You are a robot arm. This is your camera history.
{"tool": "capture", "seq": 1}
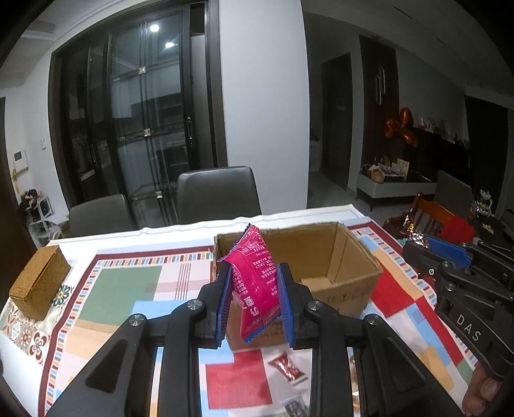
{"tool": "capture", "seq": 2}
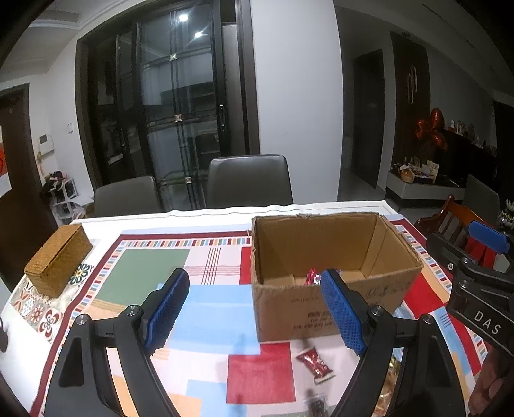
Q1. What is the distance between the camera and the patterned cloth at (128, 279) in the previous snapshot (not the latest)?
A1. About 0.43 meters.

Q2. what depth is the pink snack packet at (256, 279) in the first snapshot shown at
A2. About 0.11 meters from the camera.

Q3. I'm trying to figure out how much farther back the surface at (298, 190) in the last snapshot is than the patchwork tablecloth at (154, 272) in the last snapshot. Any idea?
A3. Close to 1.00 meters.

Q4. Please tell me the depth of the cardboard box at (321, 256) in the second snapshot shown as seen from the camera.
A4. I'd estimate 0.35 meters.

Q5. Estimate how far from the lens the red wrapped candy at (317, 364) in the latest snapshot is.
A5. Depth: 0.21 meters.

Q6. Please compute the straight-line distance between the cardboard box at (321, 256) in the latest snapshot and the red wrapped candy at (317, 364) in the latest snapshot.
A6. Best guess: 0.20 meters.

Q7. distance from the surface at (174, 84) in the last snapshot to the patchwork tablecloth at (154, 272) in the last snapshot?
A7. approx 1.35 meters

